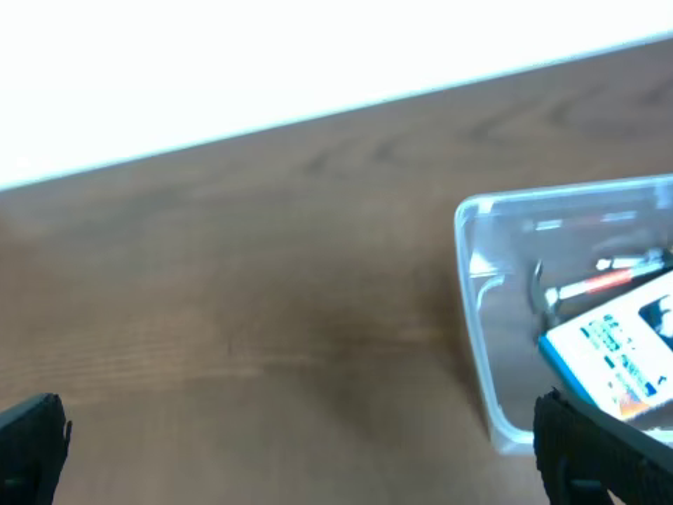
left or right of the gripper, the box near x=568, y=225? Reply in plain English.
To grasp the box near x=568, y=225, the jaws have to slide right.
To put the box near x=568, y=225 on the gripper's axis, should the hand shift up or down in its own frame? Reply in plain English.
In the end effector's frame, pointing straight at the box near x=568, y=225 requires the gripper to move down.
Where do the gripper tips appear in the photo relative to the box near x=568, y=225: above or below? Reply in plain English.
In the photo, the gripper tips are below the box near x=568, y=225.
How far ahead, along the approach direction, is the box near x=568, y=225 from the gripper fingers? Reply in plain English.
The forward offset of the box near x=568, y=225 from the gripper's fingertips along the gripper's pointing direction is 10.9 inches.
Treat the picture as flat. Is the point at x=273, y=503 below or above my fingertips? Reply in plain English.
The point at x=273, y=503 appears below the fingertips in the picture.
